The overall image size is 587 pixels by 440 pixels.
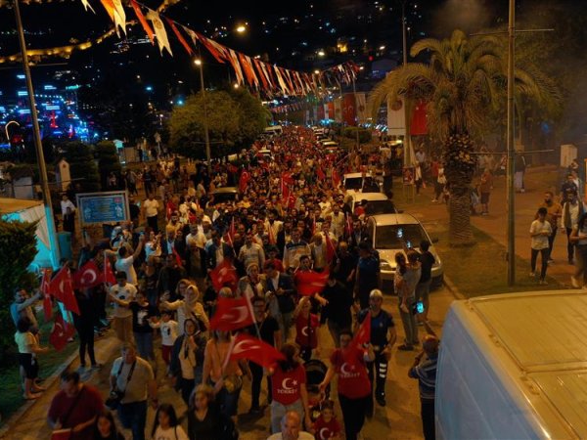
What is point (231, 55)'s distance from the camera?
50.6ft

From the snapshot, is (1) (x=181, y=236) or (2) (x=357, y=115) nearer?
(1) (x=181, y=236)

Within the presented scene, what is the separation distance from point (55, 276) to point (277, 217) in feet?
23.0

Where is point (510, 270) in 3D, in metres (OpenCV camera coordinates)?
(4.62, 1.07, 13.46)

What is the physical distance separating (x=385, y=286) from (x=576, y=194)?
4.70 m

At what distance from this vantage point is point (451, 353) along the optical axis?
15.0ft

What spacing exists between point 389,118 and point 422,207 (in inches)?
204

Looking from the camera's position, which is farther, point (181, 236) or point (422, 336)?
point (181, 236)

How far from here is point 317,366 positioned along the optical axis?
713cm

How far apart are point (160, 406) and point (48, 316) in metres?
5.93

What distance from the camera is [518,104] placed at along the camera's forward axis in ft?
64.1

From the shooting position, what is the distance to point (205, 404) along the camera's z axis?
18.7ft

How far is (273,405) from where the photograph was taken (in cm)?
624

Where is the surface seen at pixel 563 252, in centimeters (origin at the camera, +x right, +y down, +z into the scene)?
(683, 83, 1599)

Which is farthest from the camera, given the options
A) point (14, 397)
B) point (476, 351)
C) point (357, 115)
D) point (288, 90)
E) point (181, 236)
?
point (357, 115)

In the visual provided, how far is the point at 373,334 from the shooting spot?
24.2 ft

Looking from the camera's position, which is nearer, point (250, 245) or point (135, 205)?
point (250, 245)

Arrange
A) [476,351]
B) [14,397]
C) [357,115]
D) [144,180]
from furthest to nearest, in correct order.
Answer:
1. [357,115]
2. [144,180]
3. [14,397]
4. [476,351]

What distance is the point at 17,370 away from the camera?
10.4 metres

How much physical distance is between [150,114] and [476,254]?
6254 centimetres

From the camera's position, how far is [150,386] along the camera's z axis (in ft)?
21.7

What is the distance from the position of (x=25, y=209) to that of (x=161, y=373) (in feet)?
25.2

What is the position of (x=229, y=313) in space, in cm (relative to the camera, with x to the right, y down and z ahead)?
(-72, 105, 713)
